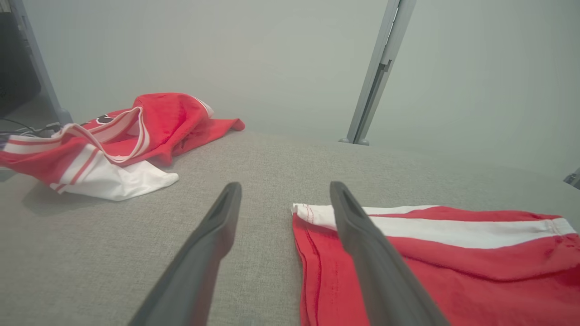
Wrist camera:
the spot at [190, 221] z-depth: 22.9 centimeters.
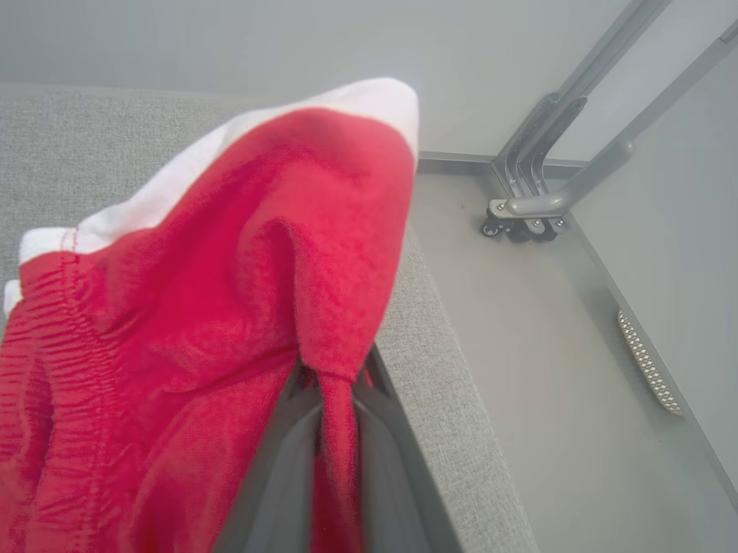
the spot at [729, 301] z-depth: 52.3 centimeters.
